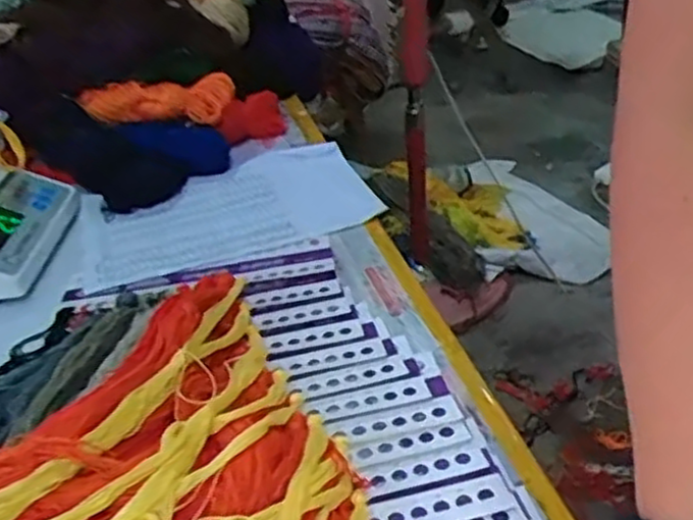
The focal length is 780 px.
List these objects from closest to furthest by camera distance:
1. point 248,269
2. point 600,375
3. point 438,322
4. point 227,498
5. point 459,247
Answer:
point 227,498, point 438,322, point 248,269, point 600,375, point 459,247

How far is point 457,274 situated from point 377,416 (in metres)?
1.37

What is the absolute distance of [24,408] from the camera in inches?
21.78

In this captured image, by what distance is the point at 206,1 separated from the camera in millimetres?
1089

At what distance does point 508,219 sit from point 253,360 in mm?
1579

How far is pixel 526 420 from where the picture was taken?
1.42 metres

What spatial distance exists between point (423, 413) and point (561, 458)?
911 millimetres

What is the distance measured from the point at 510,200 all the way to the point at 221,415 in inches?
69.12

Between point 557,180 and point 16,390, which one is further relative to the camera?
point 557,180

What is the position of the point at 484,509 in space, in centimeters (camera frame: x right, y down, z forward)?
(7.9, 14.2, 44.2)

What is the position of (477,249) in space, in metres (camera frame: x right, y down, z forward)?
(0.328, -0.027, 1.940)

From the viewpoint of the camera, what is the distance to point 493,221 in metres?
2.05

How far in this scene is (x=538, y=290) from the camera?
1.80 meters

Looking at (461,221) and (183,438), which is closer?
(183,438)

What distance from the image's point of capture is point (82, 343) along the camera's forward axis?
2.024 feet

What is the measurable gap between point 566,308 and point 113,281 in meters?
1.22

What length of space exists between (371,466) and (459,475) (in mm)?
55

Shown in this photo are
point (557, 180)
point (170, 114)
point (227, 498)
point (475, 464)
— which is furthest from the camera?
point (557, 180)

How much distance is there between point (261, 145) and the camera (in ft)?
3.32

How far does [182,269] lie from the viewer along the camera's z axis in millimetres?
752

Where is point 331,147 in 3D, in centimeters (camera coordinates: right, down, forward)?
(-1.8, -13.5, 94.0)

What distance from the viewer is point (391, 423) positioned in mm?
517

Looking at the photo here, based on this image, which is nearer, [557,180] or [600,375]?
[600,375]
